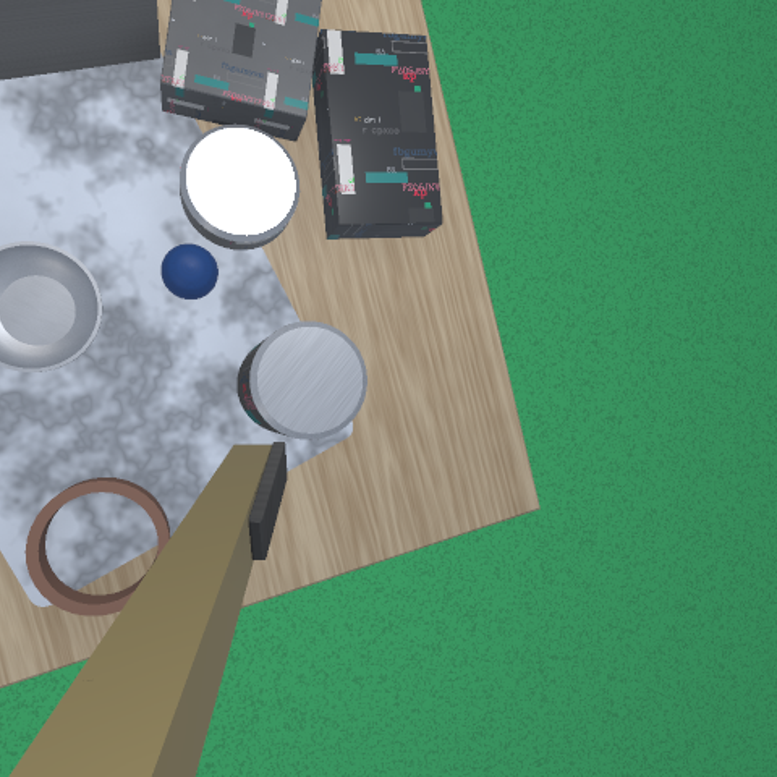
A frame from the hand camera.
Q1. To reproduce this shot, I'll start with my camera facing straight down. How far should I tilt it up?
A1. 17°

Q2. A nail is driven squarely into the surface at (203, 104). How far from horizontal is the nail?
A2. 0°

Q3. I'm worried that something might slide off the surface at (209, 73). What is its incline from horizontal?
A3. 0°

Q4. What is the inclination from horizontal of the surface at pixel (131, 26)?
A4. 90°

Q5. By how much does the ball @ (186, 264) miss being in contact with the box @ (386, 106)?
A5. 9.0 centimetres

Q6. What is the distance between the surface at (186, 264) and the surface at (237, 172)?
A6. 7.7 centimetres

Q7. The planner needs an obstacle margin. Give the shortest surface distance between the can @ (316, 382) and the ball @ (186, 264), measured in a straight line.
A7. 5.1 centimetres

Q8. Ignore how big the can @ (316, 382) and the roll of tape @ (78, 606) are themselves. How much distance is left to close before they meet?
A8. 8.9 centimetres

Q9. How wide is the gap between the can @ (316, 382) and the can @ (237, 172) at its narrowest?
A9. 6.9 centimetres

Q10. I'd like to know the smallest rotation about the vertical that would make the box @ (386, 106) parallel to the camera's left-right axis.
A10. 85°

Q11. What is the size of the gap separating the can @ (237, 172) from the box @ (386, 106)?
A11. 2.3 centimetres

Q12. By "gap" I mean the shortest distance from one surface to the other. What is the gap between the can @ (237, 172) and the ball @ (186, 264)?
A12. 1.1 centimetres

